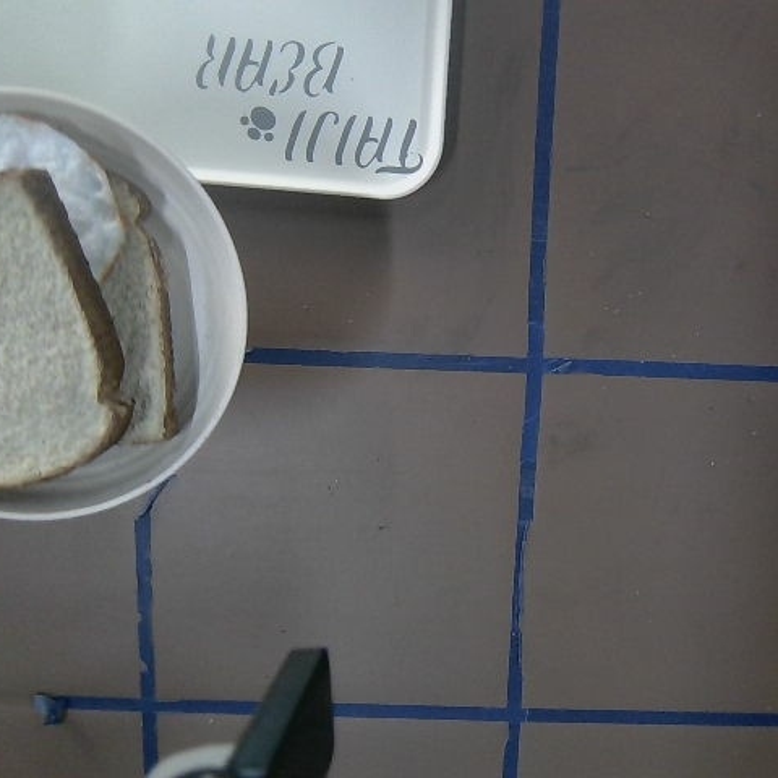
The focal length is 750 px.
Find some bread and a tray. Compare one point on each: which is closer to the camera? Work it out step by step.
Bread: at (51, 363), depth ≈ 32.0 cm
Tray: at (307, 96), depth ≈ 43.7 cm
Compare the depths: 32.0 < 43.7
Closer to the camera: bread
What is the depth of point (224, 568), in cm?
48.4
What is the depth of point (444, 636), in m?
0.50
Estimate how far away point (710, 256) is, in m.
0.46
